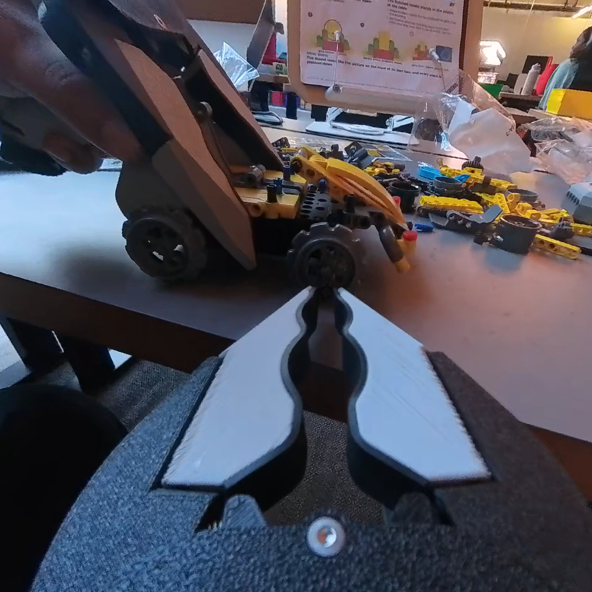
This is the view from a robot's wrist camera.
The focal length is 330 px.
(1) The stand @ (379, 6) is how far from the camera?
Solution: 57.8 cm
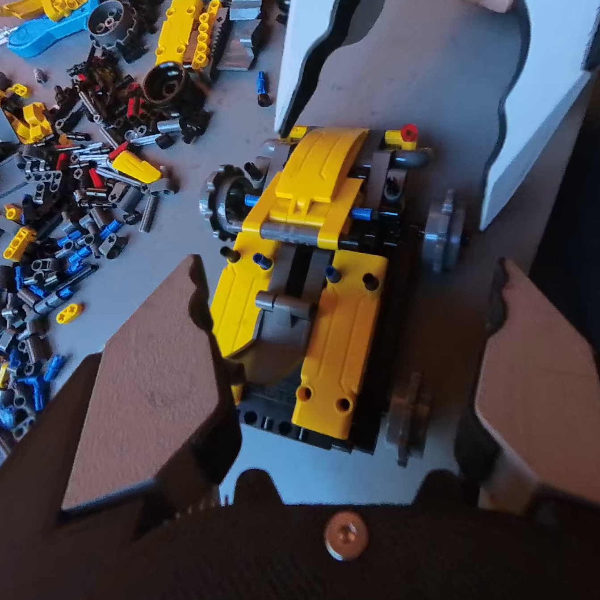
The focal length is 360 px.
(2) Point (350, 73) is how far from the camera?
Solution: 21.0 cm
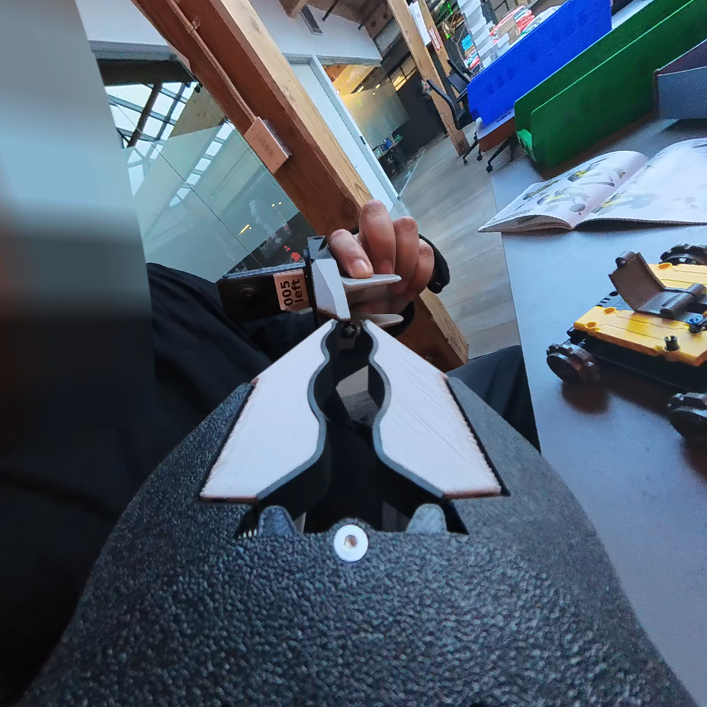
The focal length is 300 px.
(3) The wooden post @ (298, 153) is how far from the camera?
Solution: 87.0 cm
